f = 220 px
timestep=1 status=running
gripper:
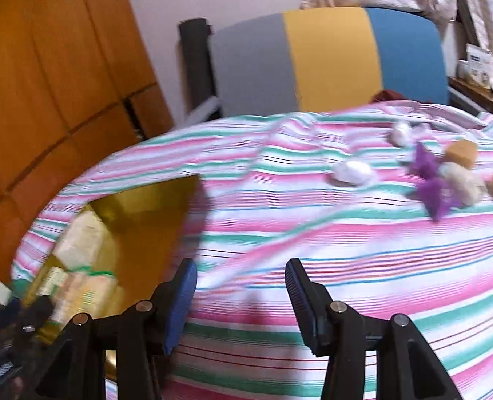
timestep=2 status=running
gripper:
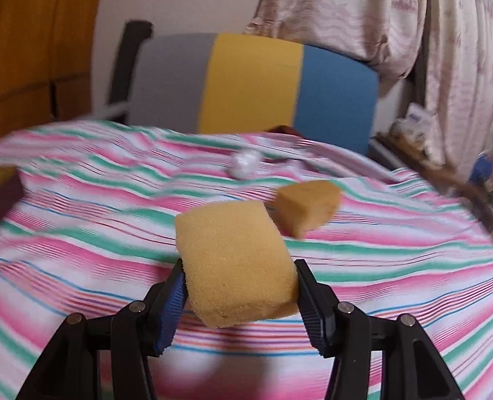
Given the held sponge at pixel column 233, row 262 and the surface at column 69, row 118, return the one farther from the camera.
surface at column 69, row 118

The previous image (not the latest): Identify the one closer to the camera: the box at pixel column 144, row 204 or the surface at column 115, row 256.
surface at column 115, row 256

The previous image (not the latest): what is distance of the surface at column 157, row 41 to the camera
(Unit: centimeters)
106.6

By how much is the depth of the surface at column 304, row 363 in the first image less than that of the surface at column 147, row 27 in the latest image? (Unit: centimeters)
69.9

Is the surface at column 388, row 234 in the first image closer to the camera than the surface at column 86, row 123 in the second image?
Yes.

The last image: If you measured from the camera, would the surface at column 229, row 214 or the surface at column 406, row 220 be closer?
surface at column 229, row 214

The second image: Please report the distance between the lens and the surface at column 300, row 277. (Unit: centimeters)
10.2

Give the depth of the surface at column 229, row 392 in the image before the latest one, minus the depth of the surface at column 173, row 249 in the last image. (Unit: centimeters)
-7.1

